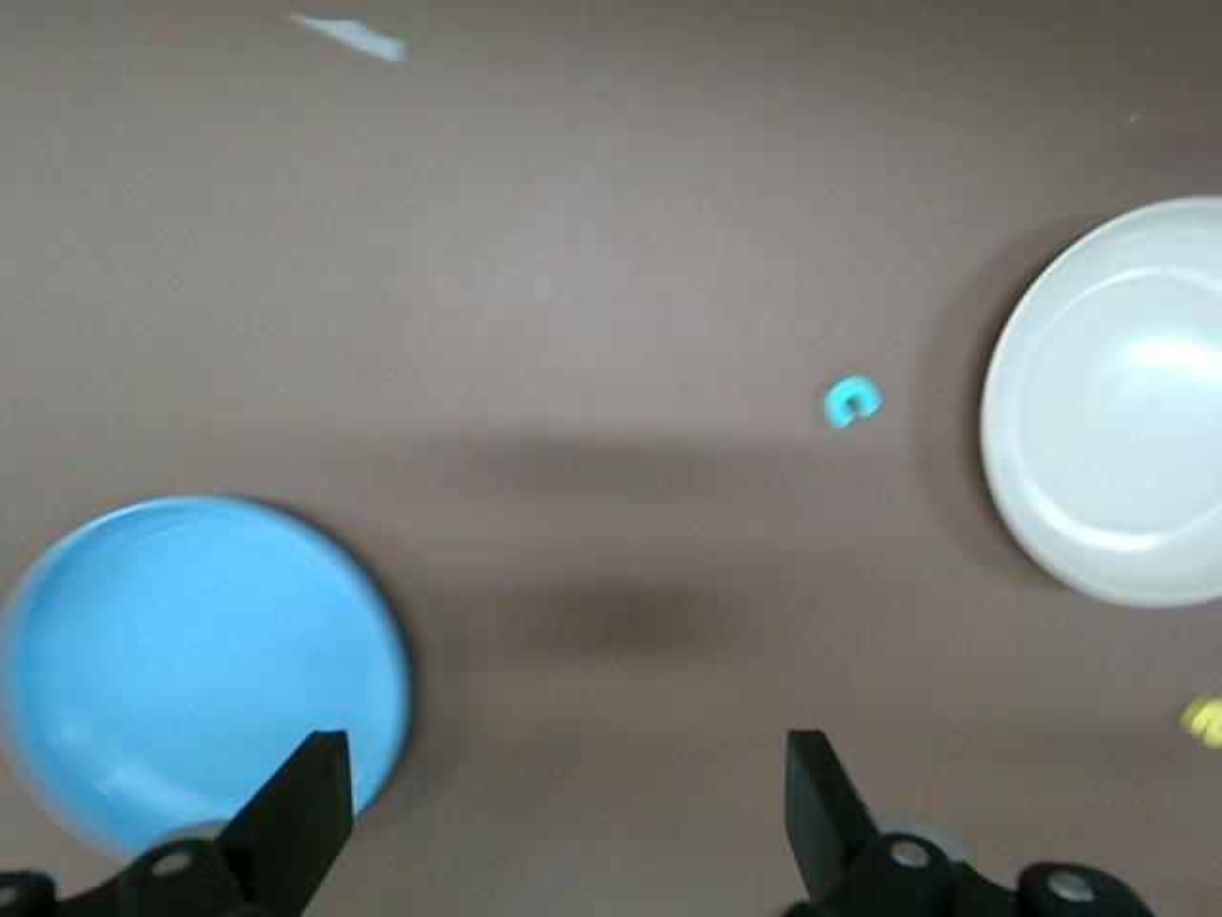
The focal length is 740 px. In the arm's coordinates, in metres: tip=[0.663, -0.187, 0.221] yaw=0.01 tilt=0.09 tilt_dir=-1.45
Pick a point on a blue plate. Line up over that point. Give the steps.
Blue plate: pixel (188, 635)
Where the gripper would land: (593, 510)
Offset right in the image ≈ -0.216 m
Offset up in the image ≈ -0.062 m
Image right, in the arm's axes = (cos(yaw), sin(yaw)) = (cos(0.01), sin(0.01)) = (1.000, 0.010)
Image up, in the arm's axes = (-sin(yaw), cos(yaw)) = (-0.010, 1.000)
Move = offset right × image right + offset up × image up = -0.216 × (1.000, 0.010) + (-0.062) × (-0.010, 1.000) = (-0.215, -0.064) m
Goal = tip + move = (0.663, -0.187) + (-0.215, -0.064) = (0.448, -0.251) m
Distance to move = √((-0.215)² + (-0.064)²) = 0.224 m
Already lined up (within 0.02 m)? 0.224 ≥ 0.02, so no
